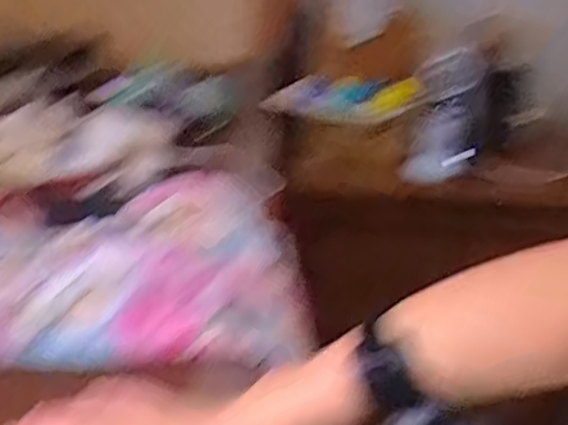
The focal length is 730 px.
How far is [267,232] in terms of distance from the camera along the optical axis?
0.64 m

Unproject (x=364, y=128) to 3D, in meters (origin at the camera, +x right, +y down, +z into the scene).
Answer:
(0.113, -0.118, 1.021)

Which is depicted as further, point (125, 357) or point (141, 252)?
point (141, 252)

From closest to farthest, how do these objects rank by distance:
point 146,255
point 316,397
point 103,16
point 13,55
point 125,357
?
1. point 316,397
2. point 125,357
3. point 146,255
4. point 13,55
5. point 103,16

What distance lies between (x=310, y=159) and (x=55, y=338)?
0.66 m

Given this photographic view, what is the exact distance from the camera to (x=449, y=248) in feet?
3.37

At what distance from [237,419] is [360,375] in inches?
3.08

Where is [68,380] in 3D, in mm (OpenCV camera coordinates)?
(-147, 115, 493)

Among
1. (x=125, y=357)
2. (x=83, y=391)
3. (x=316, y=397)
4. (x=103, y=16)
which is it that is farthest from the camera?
(x=103, y=16)

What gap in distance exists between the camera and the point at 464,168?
102.7cm

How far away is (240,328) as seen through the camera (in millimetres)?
555

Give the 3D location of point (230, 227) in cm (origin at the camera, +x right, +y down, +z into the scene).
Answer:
(-4.7, 1.3, 63.5)

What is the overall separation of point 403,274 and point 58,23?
905 mm

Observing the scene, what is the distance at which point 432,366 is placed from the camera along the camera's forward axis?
38.6 cm

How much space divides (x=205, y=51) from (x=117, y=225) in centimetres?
64.2

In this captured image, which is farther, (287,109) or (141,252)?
(287,109)

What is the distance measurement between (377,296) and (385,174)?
0.620ft

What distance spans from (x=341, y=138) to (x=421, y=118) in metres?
0.12

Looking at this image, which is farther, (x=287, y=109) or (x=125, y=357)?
(x=287, y=109)

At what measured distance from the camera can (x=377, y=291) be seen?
43.55 inches

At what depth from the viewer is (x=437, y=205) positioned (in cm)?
101.5

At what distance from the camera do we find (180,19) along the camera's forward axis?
1.19m

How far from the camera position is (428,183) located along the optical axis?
105.3 cm
